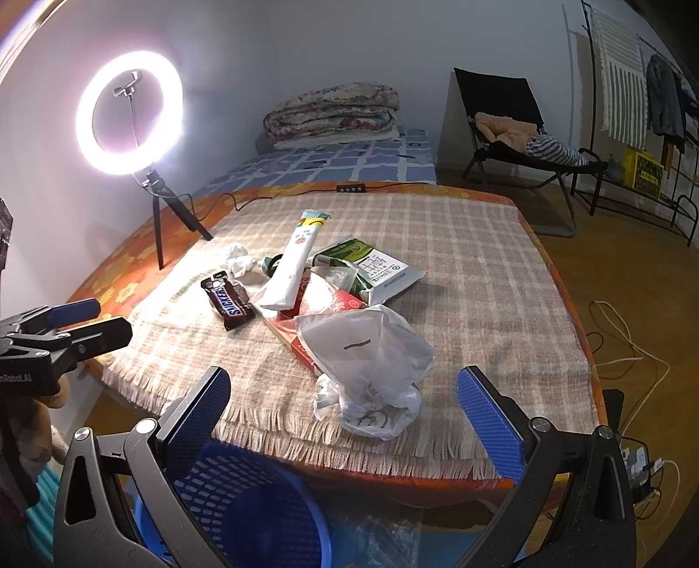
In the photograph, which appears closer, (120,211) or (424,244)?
(424,244)

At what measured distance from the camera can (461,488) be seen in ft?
0.532

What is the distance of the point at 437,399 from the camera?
0.224 meters

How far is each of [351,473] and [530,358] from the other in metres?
0.215

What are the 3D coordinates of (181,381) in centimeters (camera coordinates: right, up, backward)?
(-19.1, -10.8, -26.2)

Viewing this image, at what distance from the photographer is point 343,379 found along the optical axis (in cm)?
19.2

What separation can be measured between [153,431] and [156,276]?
1.701 feet

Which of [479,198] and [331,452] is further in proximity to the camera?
[479,198]

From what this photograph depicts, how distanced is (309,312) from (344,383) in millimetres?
101

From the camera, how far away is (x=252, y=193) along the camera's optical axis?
72.1 centimetres

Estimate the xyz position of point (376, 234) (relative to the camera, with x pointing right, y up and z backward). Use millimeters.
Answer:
(54, 93, -441)

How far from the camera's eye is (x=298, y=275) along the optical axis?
0.298 metres

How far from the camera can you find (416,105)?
4.676 feet

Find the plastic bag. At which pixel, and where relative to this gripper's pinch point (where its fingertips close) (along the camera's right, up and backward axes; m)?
[371,372], offset (0.019, -0.022, -0.057)

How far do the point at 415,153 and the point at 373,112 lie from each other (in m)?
0.405

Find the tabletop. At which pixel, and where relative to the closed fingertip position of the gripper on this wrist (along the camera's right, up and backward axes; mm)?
[481, 280], offset (187, 50, -205)

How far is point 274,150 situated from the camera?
1365mm

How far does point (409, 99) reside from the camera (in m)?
1.406

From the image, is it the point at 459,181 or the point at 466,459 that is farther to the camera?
the point at 459,181
